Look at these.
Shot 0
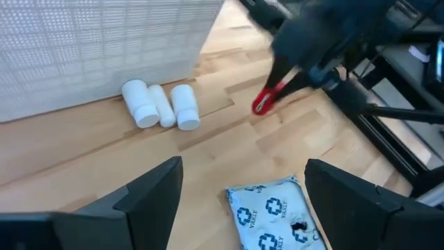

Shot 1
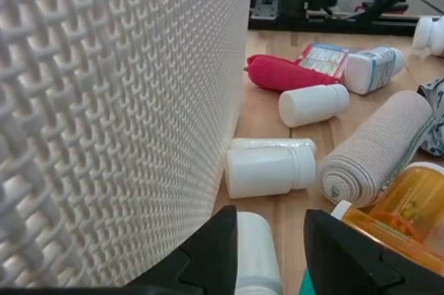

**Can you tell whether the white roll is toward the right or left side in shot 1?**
right

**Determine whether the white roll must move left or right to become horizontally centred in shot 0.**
right

